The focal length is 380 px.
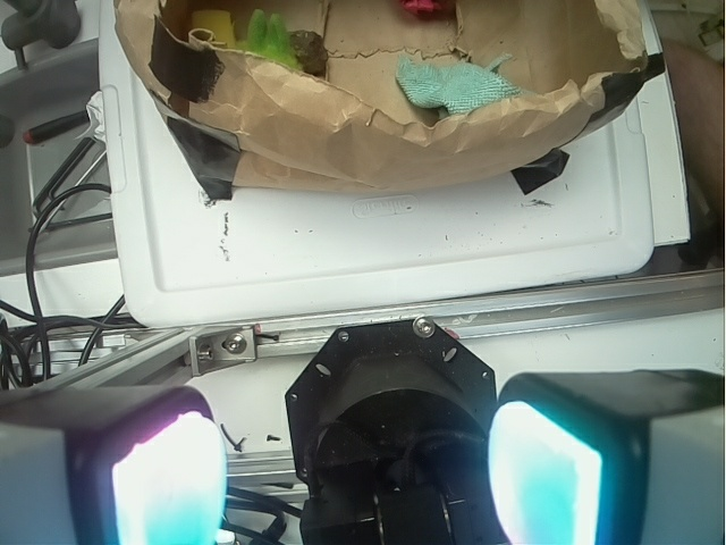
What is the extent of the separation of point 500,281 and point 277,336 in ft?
0.587

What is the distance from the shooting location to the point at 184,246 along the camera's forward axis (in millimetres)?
291

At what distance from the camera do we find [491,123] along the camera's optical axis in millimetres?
154

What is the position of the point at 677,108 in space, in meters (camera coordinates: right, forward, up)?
(0.288, 0.291, 0.146)

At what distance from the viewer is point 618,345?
289 mm

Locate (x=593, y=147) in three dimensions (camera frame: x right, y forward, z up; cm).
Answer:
(20.1, 29.0, 10.5)

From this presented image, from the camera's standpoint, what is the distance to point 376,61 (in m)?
0.292

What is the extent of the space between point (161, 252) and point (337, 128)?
0.201m

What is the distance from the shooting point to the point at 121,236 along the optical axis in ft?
0.954

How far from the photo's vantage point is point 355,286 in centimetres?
29.1

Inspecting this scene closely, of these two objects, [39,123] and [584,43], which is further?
[39,123]

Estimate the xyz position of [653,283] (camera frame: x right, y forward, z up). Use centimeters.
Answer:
(25.3, 29.0, -0.5)

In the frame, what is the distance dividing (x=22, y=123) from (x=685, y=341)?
61.1 centimetres

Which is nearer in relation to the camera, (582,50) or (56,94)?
(582,50)

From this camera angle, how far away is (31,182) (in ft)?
1.011

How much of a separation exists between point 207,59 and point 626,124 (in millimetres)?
322

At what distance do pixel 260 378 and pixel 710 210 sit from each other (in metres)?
0.405

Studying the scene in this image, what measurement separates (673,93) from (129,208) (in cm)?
46.9

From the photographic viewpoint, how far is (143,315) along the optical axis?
0.952 feet

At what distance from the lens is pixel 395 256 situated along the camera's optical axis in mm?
291

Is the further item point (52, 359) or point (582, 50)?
point (52, 359)
